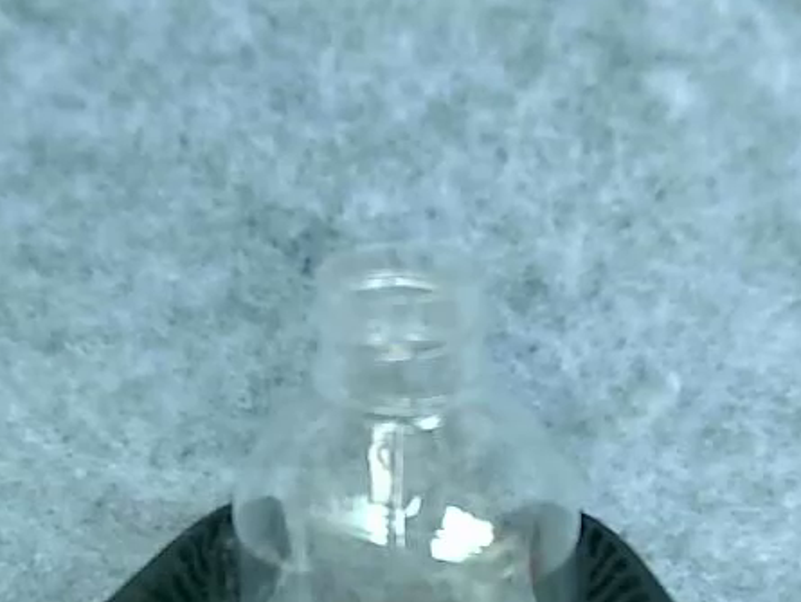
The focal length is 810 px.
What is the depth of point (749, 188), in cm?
9.9
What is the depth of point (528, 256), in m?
0.10
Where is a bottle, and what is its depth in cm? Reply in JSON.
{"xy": [404, 440], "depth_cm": 10.8}
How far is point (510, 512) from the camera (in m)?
0.11
